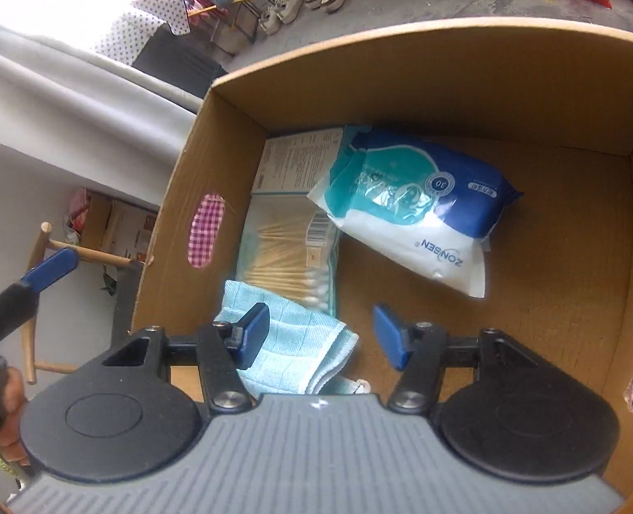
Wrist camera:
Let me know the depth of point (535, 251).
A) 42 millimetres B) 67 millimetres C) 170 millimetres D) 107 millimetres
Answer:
C)
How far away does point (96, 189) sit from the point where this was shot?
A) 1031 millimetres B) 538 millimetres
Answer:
A)
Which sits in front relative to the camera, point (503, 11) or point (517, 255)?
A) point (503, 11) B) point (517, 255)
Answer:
B)
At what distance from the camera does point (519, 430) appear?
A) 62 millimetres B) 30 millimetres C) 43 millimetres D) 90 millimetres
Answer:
C)
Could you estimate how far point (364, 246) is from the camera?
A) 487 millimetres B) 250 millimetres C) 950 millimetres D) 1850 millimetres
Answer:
B)
